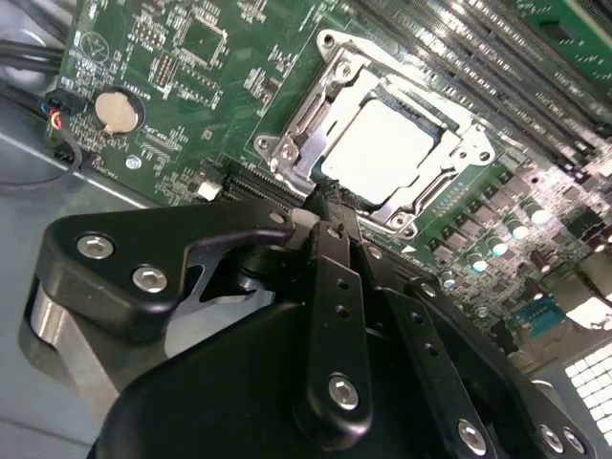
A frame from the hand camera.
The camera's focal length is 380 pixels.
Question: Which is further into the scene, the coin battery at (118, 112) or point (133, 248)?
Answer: the coin battery at (118, 112)

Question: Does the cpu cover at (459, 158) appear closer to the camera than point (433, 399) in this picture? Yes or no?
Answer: no

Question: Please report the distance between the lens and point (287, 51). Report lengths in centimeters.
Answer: 16.4 cm

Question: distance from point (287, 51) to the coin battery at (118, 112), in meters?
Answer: 0.084 m

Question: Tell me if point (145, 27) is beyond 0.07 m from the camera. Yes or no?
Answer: yes

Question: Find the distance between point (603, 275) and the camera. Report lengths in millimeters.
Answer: 204 mm

